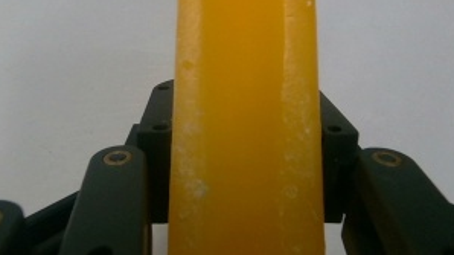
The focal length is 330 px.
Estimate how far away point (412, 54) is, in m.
0.176
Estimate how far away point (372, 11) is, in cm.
17.8
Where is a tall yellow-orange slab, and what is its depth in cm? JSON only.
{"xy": [246, 213], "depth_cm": 7.0}
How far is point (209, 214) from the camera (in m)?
0.071
